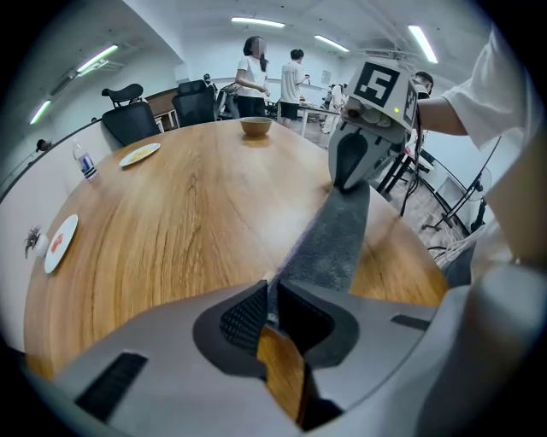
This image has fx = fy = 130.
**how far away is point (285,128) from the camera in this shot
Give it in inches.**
19.4 inches

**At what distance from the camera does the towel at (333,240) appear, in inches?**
5.5 inches

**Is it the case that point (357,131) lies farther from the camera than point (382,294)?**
Yes

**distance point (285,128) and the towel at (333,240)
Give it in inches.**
21.5 inches

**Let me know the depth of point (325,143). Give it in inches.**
104.5 inches

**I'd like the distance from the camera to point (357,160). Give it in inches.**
6.6 inches

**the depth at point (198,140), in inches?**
13.9 inches

